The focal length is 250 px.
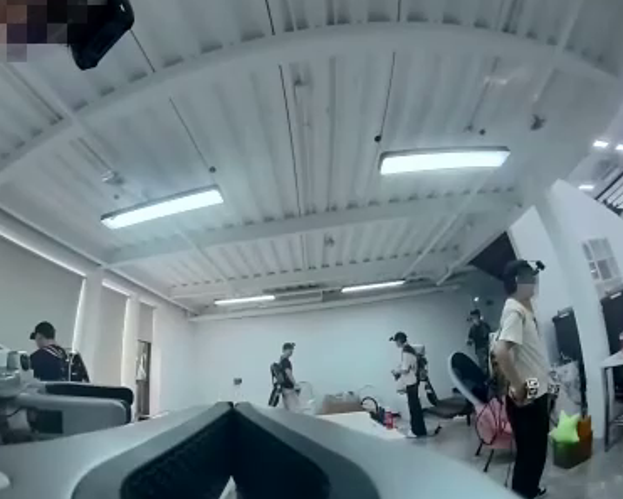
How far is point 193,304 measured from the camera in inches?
183.43

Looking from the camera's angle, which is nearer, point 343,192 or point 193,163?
point 193,163

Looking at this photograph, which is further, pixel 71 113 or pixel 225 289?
pixel 225 289

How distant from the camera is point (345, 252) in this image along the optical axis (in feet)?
13.595

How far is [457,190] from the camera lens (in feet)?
9.868

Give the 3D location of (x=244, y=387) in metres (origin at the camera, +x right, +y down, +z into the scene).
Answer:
(-1.248, 2.783, 4.539)

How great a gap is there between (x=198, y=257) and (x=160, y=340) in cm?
200.1

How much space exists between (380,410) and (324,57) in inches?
119.76

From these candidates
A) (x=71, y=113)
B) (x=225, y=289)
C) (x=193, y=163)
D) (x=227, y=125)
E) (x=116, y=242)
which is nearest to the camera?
(x=71, y=113)

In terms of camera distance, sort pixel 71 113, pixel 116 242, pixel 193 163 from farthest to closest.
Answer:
pixel 116 242
pixel 193 163
pixel 71 113

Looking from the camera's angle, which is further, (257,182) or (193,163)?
(257,182)

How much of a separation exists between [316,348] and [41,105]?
5349 mm

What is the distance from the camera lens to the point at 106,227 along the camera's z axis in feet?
7.752

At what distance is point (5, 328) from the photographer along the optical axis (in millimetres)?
1252

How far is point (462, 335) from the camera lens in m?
5.200

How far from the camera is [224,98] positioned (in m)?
1.521

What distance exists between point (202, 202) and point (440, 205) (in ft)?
8.702

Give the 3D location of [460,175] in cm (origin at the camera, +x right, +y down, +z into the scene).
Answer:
(164.9, -81.2, 274.3)

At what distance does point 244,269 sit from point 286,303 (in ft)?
3.968

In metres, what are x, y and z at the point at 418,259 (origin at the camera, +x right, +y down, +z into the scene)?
(1.780, 0.142, 4.278)

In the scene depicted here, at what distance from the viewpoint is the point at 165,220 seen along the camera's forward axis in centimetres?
256.0

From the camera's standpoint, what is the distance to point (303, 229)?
290.6 cm

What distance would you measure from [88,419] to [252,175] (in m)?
2.300
